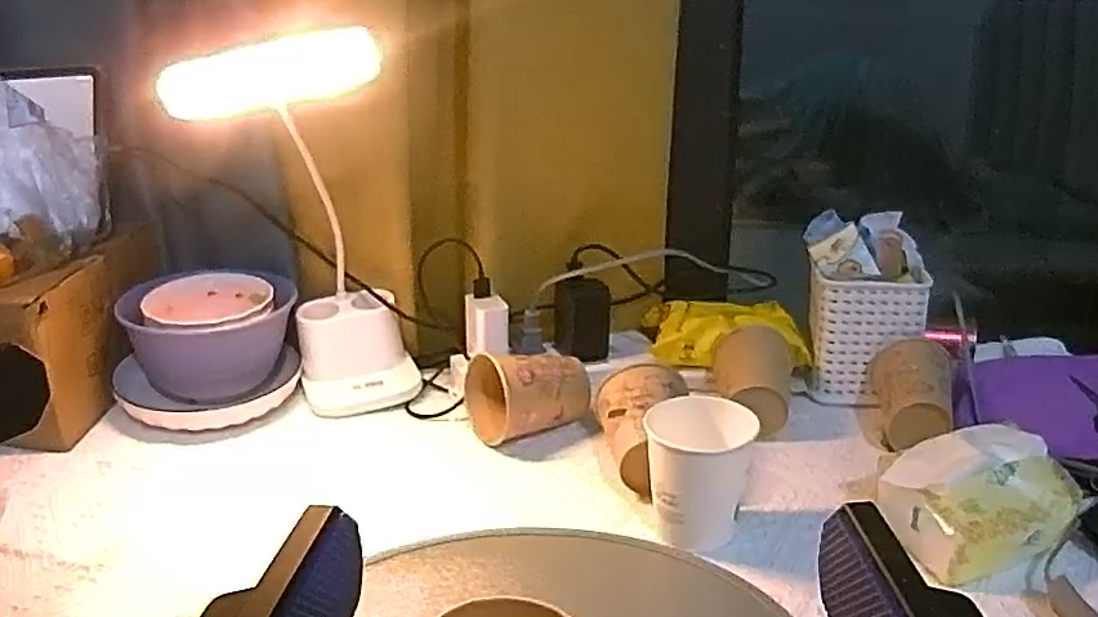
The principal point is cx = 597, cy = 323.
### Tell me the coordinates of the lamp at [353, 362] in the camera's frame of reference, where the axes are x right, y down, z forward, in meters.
(-0.206, 0.052, 0.671)

